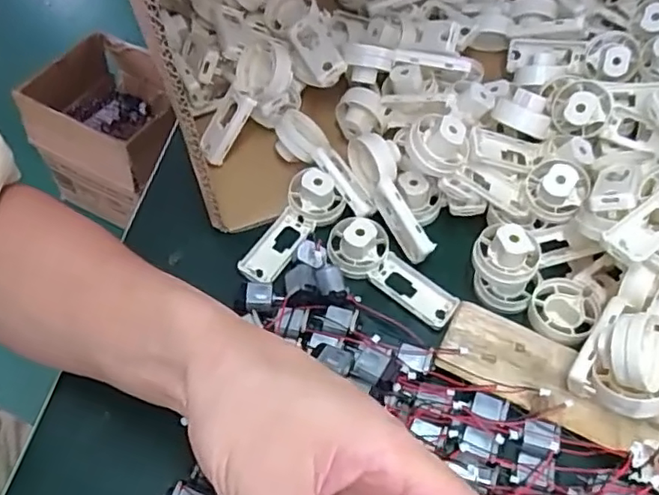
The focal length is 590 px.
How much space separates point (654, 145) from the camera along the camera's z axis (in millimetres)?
396

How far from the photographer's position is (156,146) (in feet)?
3.354

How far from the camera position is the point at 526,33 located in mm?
457

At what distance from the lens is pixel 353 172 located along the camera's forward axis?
0.413 m

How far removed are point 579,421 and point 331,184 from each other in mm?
205

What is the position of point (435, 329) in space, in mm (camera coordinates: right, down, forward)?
(65, 50, 364)

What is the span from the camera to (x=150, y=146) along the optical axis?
1029 mm

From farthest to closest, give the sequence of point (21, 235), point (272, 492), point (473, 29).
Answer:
point (473, 29) → point (21, 235) → point (272, 492)

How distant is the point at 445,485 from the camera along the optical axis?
0.199 metres

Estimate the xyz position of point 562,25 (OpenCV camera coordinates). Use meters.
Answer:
(0.174, -0.166, 0.443)

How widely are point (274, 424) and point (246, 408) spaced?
1.2 centimetres

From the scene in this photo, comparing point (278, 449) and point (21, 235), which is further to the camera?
point (21, 235)

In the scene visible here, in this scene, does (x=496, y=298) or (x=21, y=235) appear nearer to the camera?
(x=21, y=235)

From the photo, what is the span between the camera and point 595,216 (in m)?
0.345

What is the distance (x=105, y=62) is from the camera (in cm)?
124.1

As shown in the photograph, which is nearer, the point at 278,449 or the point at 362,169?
the point at 278,449

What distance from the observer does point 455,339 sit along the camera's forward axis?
0.350m

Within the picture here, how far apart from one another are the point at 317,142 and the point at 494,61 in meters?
0.195

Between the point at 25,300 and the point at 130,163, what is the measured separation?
775mm

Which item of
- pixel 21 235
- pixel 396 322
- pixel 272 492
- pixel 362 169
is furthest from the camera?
pixel 362 169

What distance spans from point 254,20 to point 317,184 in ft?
0.514

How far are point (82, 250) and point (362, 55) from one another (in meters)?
0.224

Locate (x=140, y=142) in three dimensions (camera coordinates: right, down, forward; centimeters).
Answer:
(-32.9, -18.3, 103.5)
